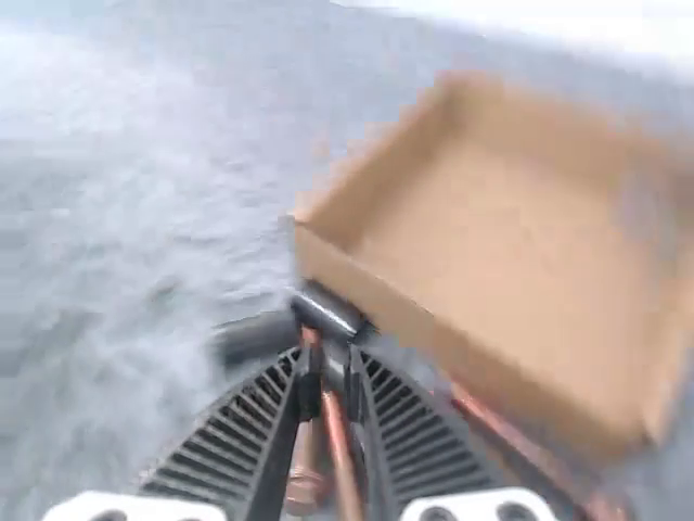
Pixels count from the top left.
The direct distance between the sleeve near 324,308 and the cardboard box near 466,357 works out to 0.068 m.
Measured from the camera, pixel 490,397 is 0.208 m away.
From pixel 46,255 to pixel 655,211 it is 0.333 m.
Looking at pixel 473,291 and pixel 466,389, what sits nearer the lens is pixel 466,389.
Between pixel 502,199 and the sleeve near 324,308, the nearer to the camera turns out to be the sleeve near 324,308.
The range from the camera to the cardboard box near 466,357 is 0.201 m.
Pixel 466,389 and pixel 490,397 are 0.011 m apart.
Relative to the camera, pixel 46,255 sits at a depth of 0.251 m.
